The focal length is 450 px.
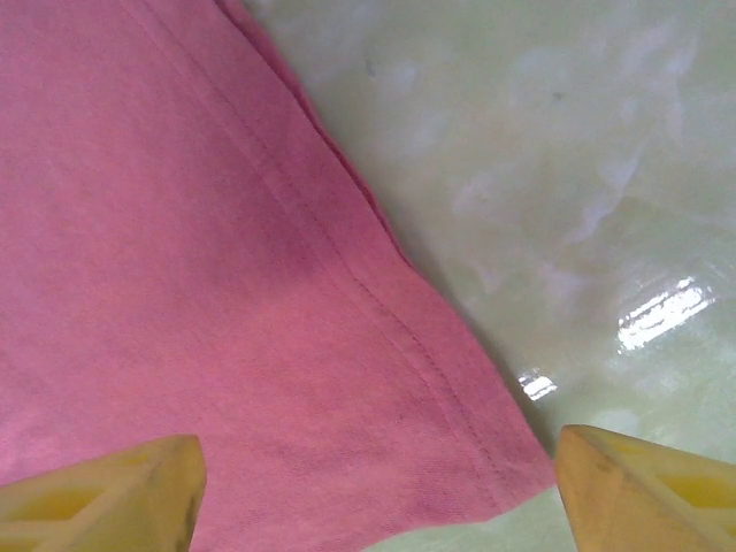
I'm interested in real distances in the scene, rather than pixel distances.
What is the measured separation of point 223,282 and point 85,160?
2.28 inches

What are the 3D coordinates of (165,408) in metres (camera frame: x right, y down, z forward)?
(-0.072, 0.046, 0.155)

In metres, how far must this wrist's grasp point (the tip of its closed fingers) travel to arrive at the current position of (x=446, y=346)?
0.04

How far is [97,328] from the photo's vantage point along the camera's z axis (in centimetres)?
15.4

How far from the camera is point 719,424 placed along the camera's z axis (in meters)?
0.11

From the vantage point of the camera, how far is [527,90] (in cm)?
10.4

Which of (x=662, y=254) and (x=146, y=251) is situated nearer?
(x=662, y=254)

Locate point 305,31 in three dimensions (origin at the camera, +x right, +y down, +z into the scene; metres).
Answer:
(-0.017, -0.062, 0.112)

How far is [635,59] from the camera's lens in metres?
0.10

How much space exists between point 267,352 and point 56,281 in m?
0.08

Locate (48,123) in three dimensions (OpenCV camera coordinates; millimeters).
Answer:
(-100, -48, 138)

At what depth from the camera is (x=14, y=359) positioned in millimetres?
167

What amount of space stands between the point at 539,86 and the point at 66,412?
19.3 cm

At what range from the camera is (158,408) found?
0.16 metres

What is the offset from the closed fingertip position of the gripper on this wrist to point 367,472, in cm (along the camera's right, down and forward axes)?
(-0.3, 2.5, 4.8)

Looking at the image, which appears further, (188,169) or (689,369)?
(188,169)

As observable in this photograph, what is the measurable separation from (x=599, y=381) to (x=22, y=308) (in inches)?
7.54

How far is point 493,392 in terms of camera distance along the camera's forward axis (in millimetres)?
124

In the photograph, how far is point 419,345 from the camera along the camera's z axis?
126 mm

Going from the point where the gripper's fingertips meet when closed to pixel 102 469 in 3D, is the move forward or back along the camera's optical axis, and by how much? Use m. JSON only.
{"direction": "back", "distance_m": 0.018}

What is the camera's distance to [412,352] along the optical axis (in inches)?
5.00

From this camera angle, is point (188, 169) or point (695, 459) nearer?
point (695, 459)

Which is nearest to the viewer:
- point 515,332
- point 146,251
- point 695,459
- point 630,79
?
point 695,459

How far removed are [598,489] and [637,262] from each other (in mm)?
56

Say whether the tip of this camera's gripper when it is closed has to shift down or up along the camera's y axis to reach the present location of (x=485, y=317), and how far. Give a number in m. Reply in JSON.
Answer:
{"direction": "up", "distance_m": 0.025}

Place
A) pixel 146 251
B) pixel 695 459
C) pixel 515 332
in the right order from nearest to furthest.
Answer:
pixel 695 459 < pixel 515 332 < pixel 146 251

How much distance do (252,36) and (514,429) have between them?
0.418 feet
